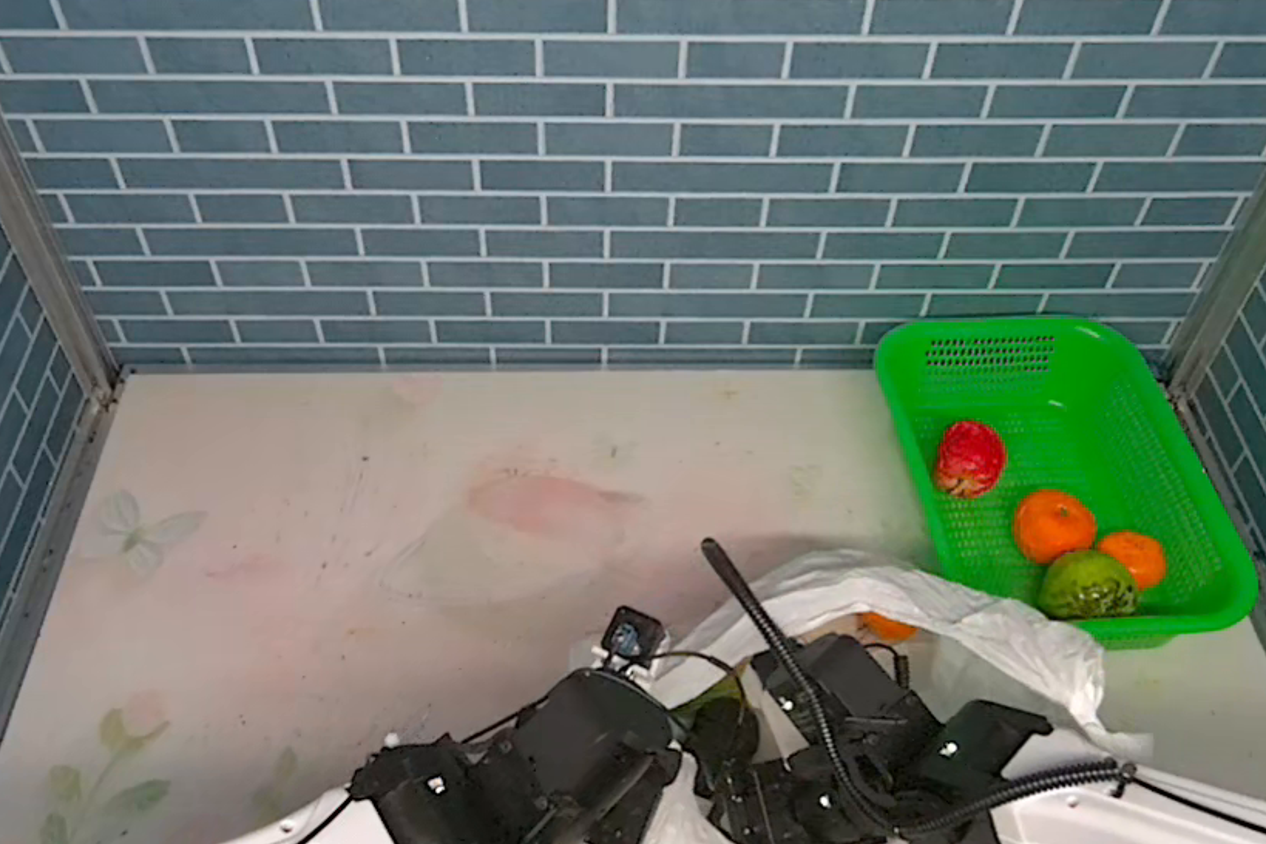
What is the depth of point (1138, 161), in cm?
108.1
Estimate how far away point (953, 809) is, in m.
0.610
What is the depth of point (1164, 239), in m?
1.155
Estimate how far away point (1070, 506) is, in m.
1.058
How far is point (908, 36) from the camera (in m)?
0.983
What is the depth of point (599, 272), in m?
1.180
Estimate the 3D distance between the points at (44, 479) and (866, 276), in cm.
88.2
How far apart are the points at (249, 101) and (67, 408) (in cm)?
43.1
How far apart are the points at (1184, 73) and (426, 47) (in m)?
0.670
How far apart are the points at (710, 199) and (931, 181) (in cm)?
21.2
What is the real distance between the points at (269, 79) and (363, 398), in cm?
35.6
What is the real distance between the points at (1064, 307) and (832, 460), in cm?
30.4
